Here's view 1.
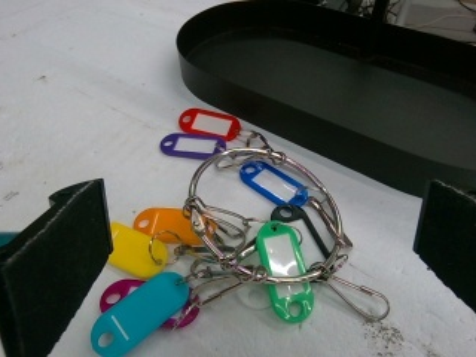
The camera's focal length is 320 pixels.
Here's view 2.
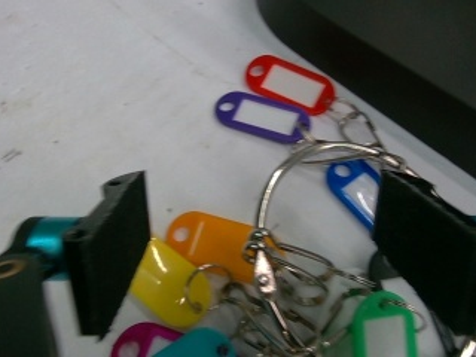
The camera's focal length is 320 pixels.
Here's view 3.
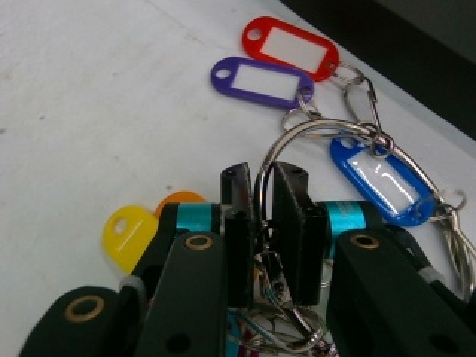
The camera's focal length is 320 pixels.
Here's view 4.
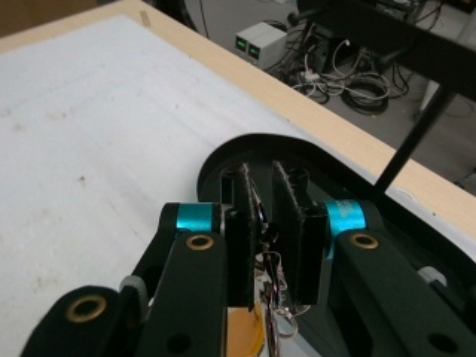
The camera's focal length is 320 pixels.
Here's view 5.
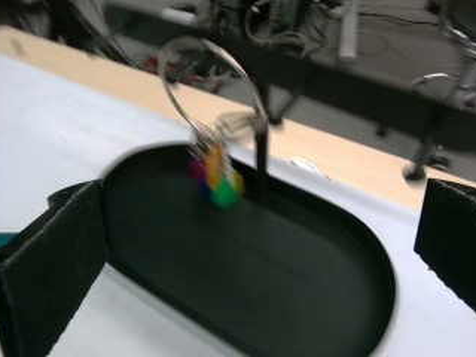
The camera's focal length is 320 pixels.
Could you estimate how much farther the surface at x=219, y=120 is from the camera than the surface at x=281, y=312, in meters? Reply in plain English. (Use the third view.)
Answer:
The depth of the surface at x=219, y=120 minus the depth of the surface at x=281, y=312 comes out to 0.05m.
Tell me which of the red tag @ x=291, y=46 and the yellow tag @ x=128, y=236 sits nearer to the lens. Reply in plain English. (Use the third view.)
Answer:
Out of the red tag @ x=291, y=46 and the yellow tag @ x=128, y=236, closest to the camera is the yellow tag.
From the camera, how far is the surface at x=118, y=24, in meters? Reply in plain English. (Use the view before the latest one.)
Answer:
The distance between the lens and the surface at x=118, y=24 is 0.56m.
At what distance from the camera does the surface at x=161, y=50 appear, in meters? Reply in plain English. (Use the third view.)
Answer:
From where the picture was taken, the surface at x=161, y=50 is about 0.16m away.
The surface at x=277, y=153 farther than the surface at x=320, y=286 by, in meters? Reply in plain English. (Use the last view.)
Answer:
The depth of the surface at x=277, y=153 minus the depth of the surface at x=320, y=286 comes out to 0.11m.
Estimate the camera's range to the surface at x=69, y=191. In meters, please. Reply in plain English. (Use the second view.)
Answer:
The surface at x=69, y=191 has a depth from the camera of 0.14m.
